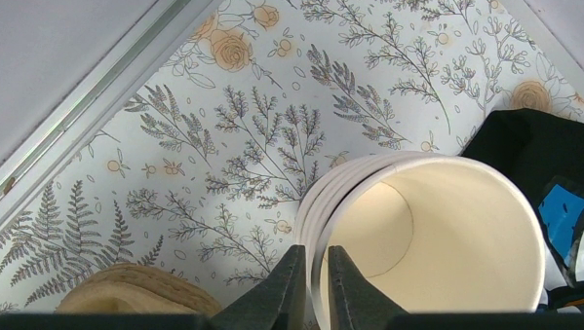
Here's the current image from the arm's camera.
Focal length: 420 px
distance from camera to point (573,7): 33 cm.
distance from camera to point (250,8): 33 cm.
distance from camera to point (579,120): 35 cm.
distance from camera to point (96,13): 31 cm.
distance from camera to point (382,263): 24 cm.
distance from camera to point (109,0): 31 cm.
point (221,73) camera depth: 33 cm.
